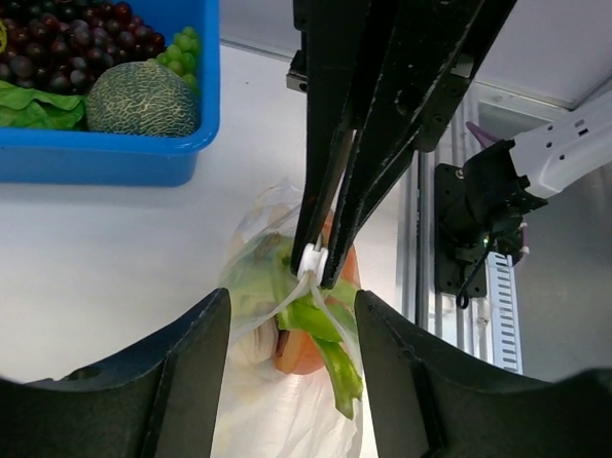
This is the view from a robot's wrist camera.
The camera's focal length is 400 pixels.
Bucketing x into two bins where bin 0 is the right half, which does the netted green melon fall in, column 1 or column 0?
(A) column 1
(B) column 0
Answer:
(A)
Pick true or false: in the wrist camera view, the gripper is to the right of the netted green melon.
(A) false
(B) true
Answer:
(B)
